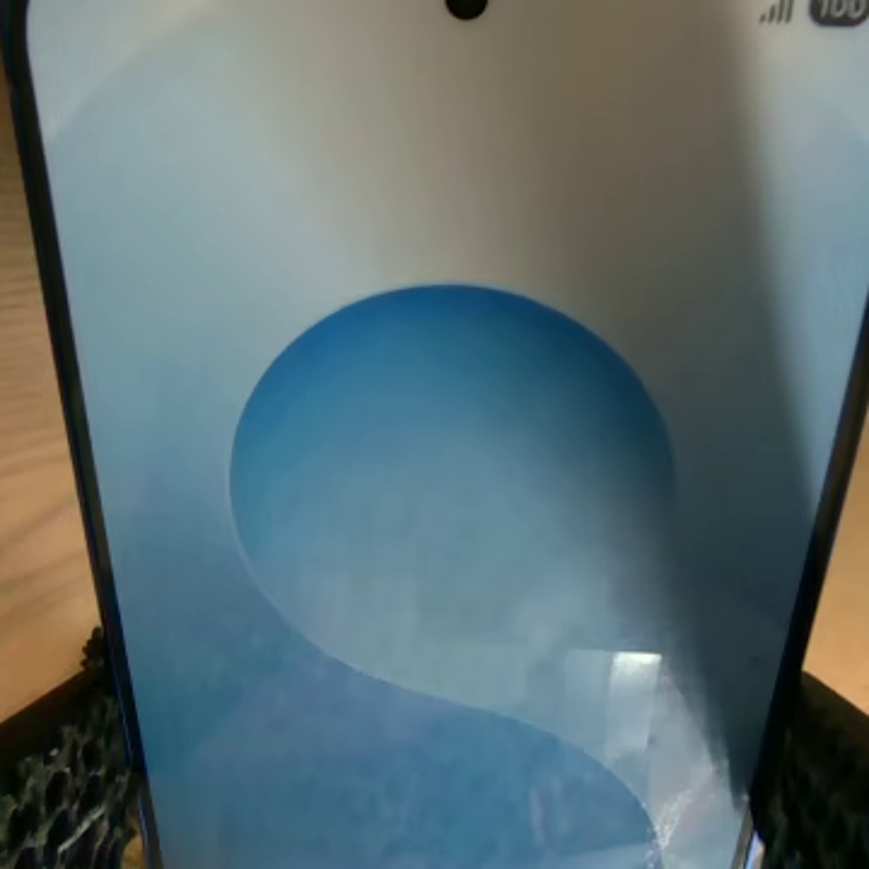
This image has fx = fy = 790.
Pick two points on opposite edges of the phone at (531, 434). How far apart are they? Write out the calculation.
Actual size ≈ 7.6 cm
Edges: (71, 434), (858, 434)
Apparent size = 858 − 71 = 787 px
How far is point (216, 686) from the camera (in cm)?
8.5
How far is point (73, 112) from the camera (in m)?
0.067
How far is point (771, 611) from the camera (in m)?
0.081
